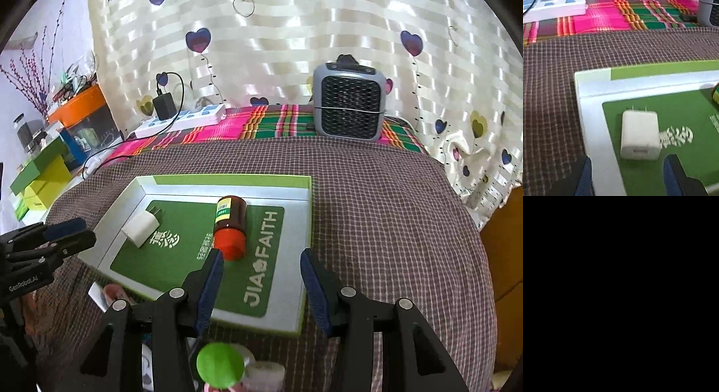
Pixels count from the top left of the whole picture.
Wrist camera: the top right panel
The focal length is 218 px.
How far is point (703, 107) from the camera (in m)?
0.237
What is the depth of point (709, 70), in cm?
25.7
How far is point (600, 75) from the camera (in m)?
0.221
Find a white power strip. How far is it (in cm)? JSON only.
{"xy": [544, 9], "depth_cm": 36.0}
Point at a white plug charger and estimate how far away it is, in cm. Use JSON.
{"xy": [640, 135], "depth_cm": 18.1}
